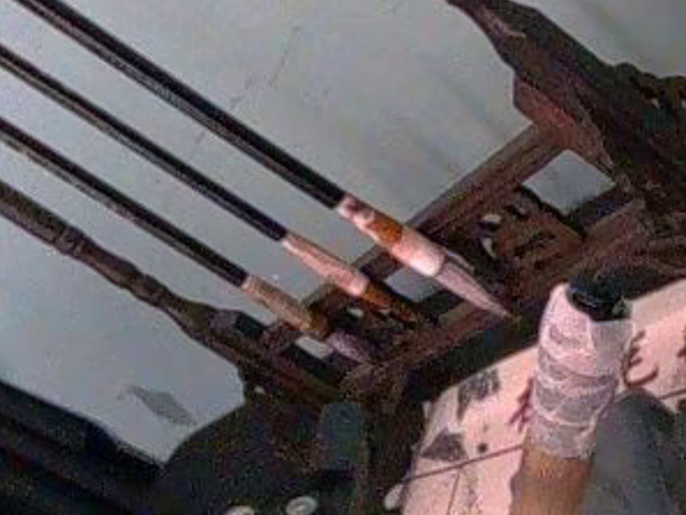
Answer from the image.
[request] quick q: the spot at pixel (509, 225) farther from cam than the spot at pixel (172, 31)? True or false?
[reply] false
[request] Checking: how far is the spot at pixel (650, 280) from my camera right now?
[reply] 372 mm
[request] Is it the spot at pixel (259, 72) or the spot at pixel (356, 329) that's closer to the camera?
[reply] the spot at pixel (356, 329)
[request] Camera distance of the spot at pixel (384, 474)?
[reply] 468 mm
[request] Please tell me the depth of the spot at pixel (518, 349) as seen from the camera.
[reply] 444 mm
